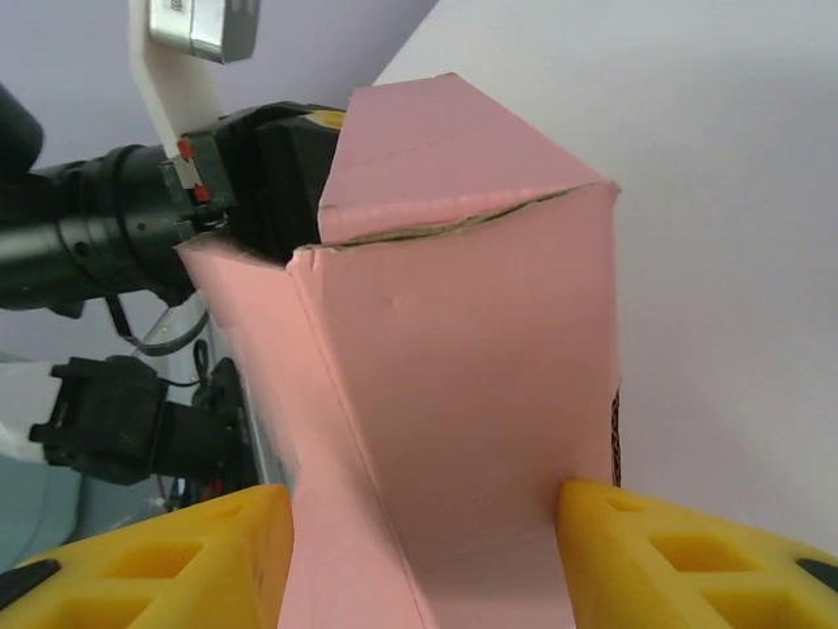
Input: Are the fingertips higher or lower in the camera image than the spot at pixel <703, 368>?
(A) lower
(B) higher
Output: (A) lower
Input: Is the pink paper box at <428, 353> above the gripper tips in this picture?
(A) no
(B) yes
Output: (B) yes
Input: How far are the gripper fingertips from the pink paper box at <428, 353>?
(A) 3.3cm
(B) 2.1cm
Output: (A) 3.3cm
